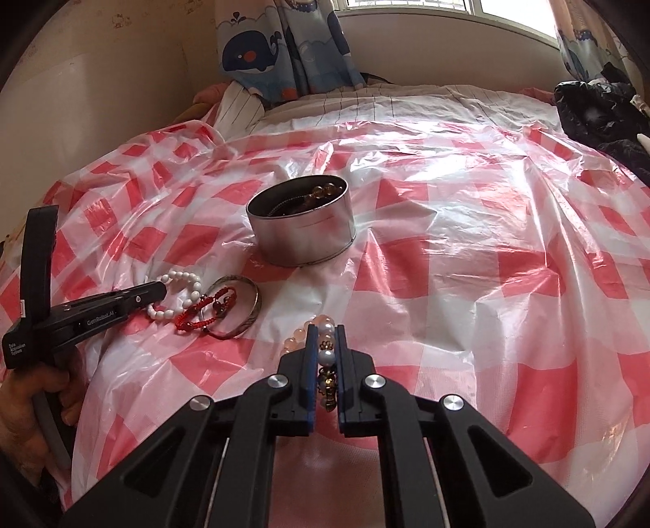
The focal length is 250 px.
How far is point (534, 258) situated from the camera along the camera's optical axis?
5.96 inches

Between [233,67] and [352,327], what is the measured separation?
1.082 meters

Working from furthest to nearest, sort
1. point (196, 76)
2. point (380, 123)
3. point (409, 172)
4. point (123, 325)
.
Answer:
1. point (196, 76)
2. point (380, 123)
3. point (409, 172)
4. point (123, 325)

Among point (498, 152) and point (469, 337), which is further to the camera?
point (498, 152)

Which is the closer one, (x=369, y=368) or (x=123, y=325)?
(x=369, y=368)

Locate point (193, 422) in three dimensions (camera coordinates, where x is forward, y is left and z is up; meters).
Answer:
(0.054, 0.037, -0.042)

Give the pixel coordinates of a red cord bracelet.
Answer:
(202, 314)

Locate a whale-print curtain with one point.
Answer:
(284, 44)

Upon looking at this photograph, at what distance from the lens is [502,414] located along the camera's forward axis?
0.091m

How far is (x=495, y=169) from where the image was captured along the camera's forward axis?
0.255m

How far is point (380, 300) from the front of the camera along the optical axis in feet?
0.552

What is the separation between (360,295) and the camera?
175 millimetres

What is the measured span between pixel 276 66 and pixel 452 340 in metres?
1.047

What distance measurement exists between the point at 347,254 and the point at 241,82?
2.982 feet

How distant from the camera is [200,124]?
1.762 feet

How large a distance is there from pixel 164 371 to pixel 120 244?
318mm

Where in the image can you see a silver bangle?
(254, 309)

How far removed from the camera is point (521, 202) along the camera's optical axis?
0.198 m

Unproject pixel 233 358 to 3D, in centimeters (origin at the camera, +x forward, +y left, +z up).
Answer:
(15.7, 6.4, -5.9)

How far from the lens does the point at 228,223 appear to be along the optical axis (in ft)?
0.859

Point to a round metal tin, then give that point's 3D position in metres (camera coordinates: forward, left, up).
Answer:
[302, 235], at (0.199, 0.019, 0.030)

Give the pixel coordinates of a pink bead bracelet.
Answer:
(294, 339)
